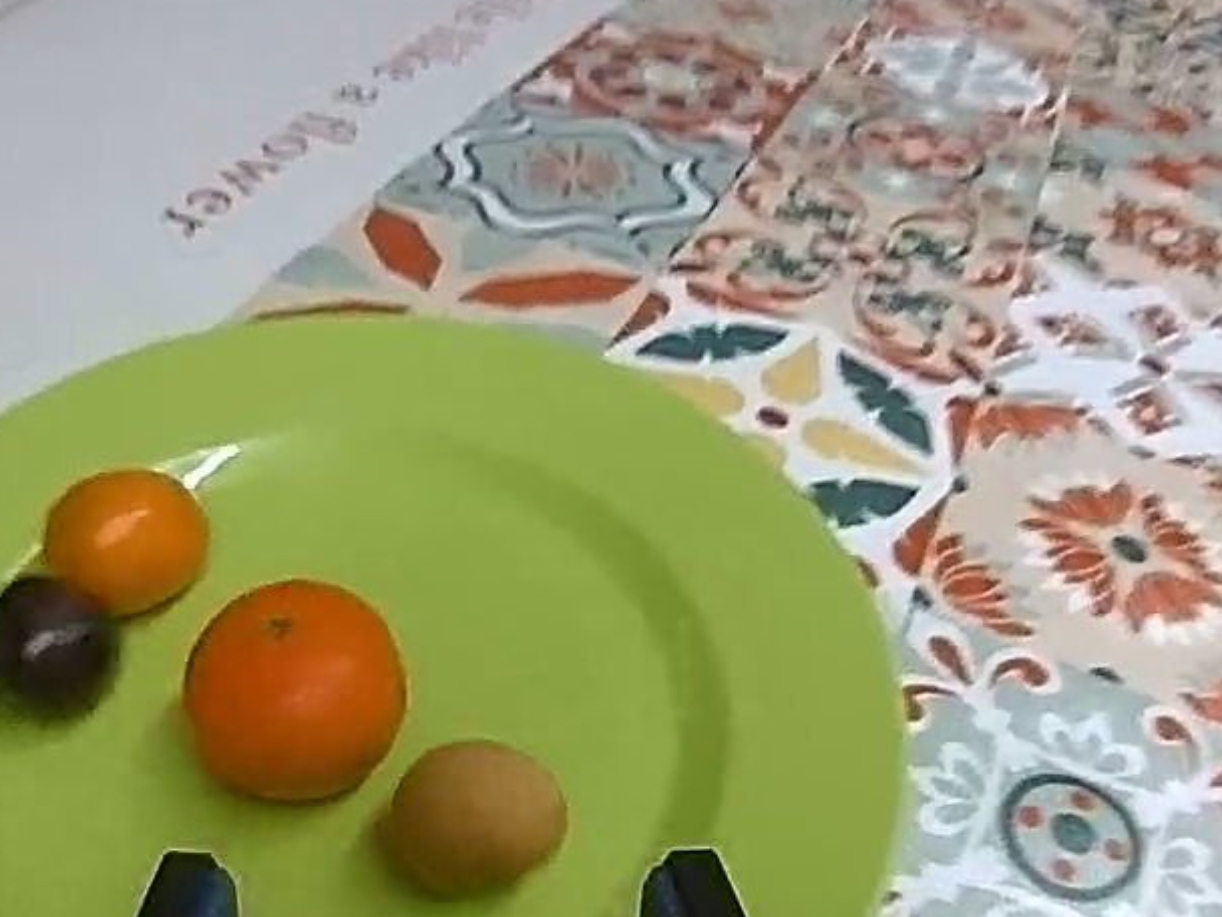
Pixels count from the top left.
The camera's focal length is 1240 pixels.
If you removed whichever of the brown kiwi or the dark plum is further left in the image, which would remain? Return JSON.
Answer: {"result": "the brown kiwi"}
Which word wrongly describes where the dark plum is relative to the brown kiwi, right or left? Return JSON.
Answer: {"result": "right"}
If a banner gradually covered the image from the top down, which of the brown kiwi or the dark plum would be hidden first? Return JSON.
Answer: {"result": "the dark plum"}
